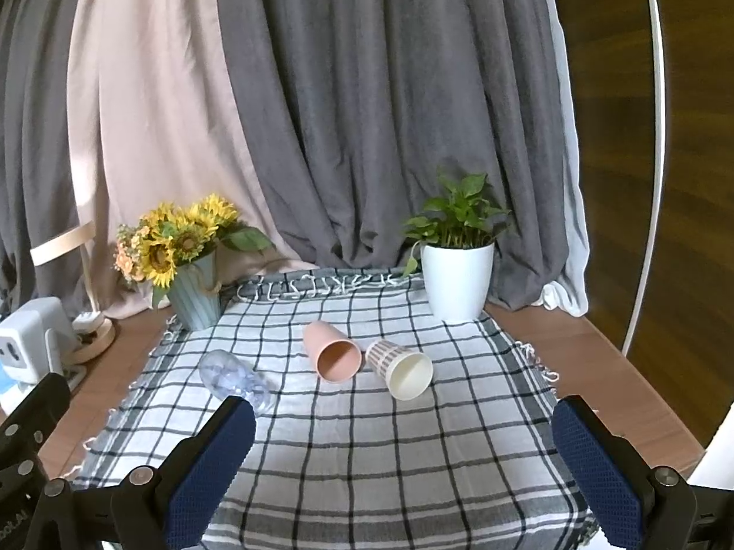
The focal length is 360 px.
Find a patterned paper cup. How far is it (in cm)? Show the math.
Pixel: (401, 367)
Edges: (384, 339), (422, 393)
Size in the image = sqrt((422 - 384)^2 + (393 - 339)^2) = 66 px
Real size: about 9.9 cm
Depth = focal length * real size / size in the image = 360 * 9.9 / 66 = 54.0 cm
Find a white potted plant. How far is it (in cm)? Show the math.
Pixel: (457, 229)
Edges: (432, 311), (470, 174)
Size in the image = sqrt((470 - 432)^2 + (311 - 174)^2) = 142 px
Real size: about 28.0 cm
Depth = focal length * real size / size in the image = 360 * 28.0 / 142 = 71.0 cm
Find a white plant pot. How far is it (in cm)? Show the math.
Pixel: (457, 277)
Edges: (425, 284), (489, 282)
Size in the image = sqrt((489 - 425)^2 + (284 - 282)^2) = 64 px
Real size: about 12.3 cm
Depth = focal length * real size / size in the image = 360 * 12.3 / 64 = 69.2 cm
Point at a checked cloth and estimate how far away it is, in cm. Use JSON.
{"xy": [356, 486], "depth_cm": 37.6}
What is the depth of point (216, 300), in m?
0.733
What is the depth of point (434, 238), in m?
0.650
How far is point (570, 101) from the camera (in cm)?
60.5
